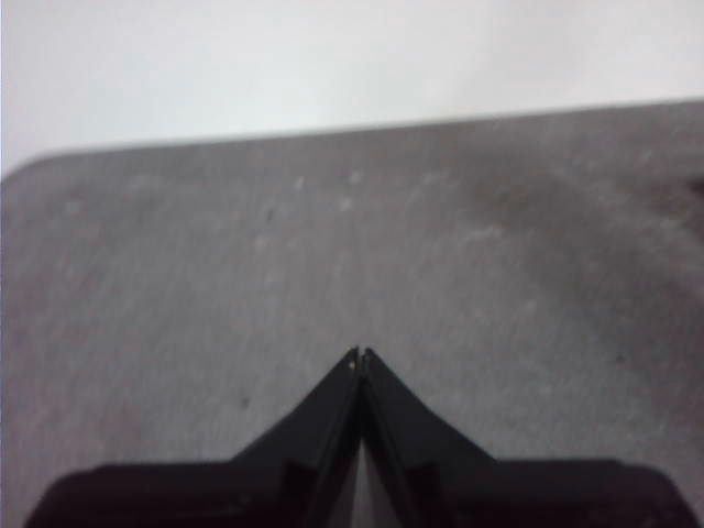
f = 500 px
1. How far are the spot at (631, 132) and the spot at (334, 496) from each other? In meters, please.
The distance is about 0.685 meters.
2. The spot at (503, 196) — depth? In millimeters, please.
Depth: 498 millimeters.
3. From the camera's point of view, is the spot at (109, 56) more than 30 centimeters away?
yes
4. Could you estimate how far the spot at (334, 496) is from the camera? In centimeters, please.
The depth is 9.2 centimeters.
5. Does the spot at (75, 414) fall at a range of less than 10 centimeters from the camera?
no
